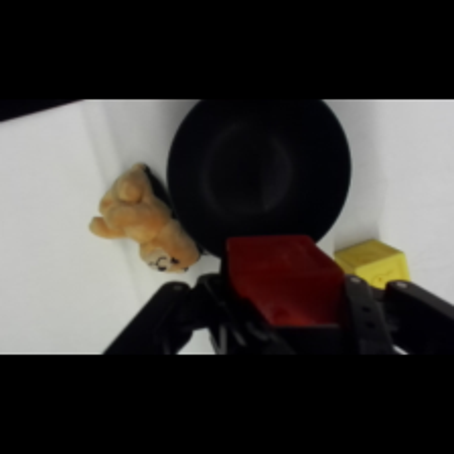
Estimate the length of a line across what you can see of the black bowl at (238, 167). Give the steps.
True span ≈ 17.6 cm
Edges: (169, 178), (349, 178)
Apparent span = 349 - 169 = 180 px
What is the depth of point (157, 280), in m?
0.322
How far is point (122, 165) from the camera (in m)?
0.290
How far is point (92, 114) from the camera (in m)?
0.277
